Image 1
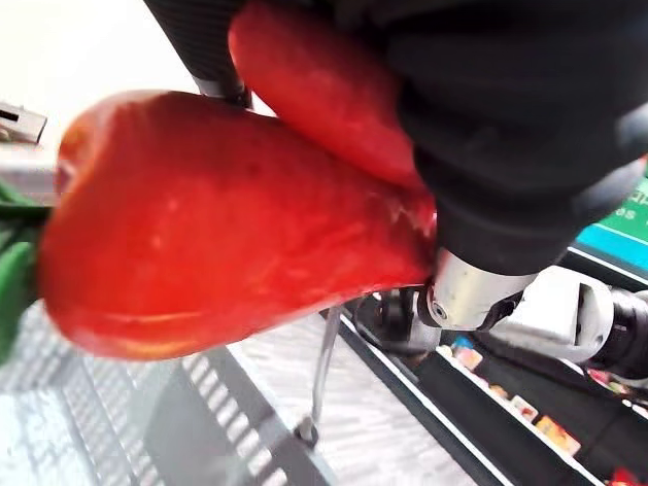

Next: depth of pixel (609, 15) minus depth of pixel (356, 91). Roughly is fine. About -28 millimeters
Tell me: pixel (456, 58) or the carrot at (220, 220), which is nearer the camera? Pixel (456, 58)
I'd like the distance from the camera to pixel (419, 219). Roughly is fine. About 95 millimeters
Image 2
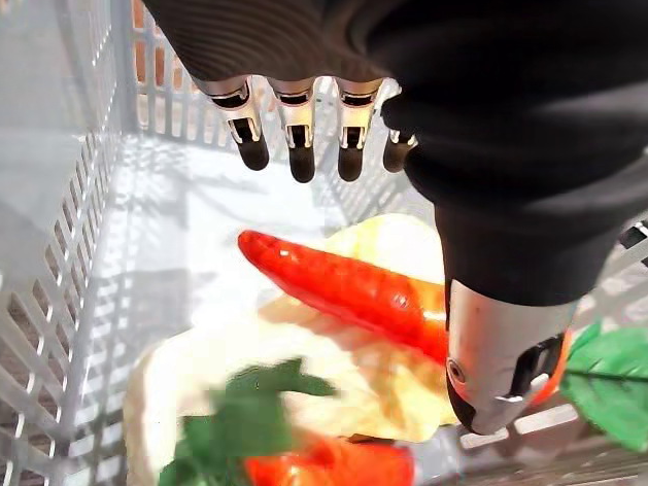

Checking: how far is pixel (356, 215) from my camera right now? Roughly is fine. About 359 millimeters
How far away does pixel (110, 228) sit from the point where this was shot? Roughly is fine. About 271 millimeters
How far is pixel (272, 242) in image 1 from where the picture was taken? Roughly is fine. About 83 millimeters
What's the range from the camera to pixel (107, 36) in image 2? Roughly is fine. About 240 millimeters
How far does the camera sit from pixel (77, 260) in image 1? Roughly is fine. About 66 millimeters
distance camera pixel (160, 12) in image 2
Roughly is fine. About 75 millimeters
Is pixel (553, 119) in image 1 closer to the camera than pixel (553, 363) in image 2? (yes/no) Yes
